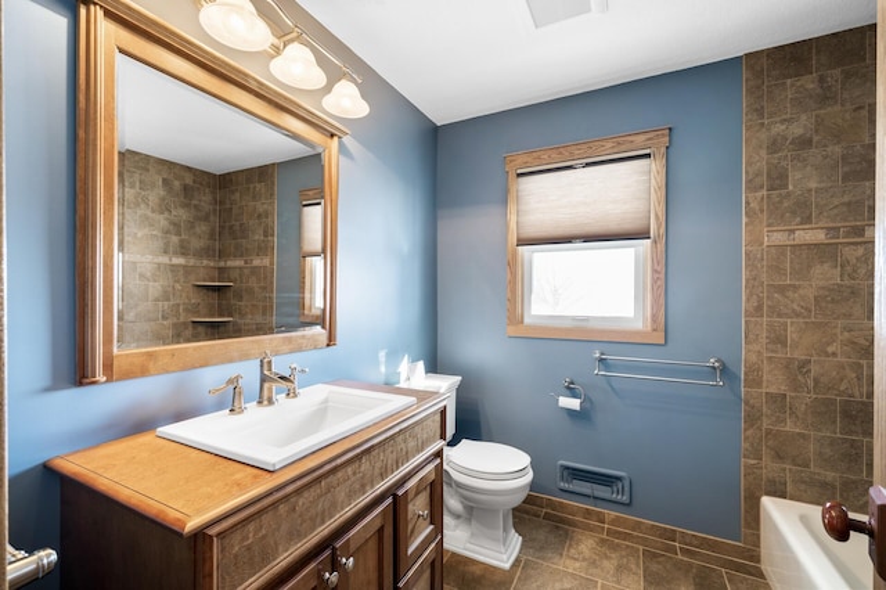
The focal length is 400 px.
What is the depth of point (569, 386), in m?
2.336
